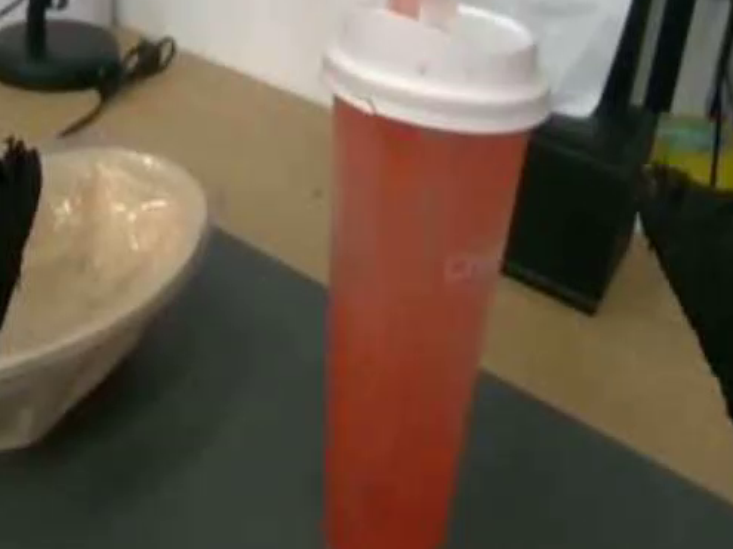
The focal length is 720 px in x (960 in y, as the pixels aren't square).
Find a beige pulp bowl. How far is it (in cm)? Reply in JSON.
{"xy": [123, 215], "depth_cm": 46.5}
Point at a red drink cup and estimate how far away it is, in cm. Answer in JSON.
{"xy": [439, 107], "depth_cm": 24.5}
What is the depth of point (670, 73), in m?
1.20
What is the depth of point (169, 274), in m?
0.38
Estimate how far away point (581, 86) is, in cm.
56.2
